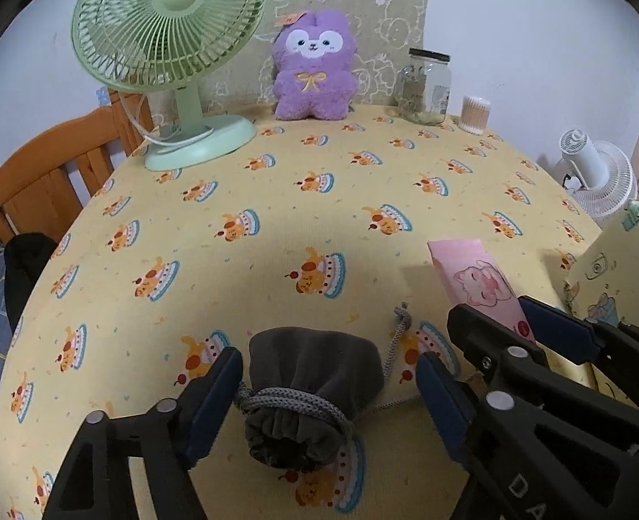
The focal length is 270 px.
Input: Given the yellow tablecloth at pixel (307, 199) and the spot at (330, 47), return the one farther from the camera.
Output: The spot at (330, 47) is the farther one.
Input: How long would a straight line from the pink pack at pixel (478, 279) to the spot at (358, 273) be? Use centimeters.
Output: Best guess: 7.5 centimeters.
